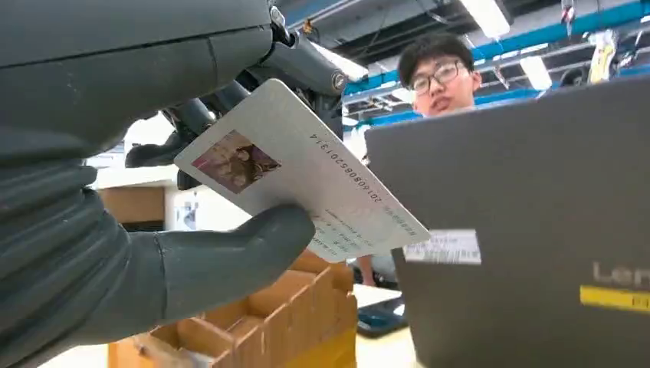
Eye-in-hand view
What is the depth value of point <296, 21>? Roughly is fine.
About 266 cm.

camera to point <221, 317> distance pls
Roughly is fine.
About 31 cm.

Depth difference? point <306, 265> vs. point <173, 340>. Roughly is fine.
About 5 cm.

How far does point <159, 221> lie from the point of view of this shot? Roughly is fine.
About 112 cm.

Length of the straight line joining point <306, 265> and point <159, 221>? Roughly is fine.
About 96 cm.

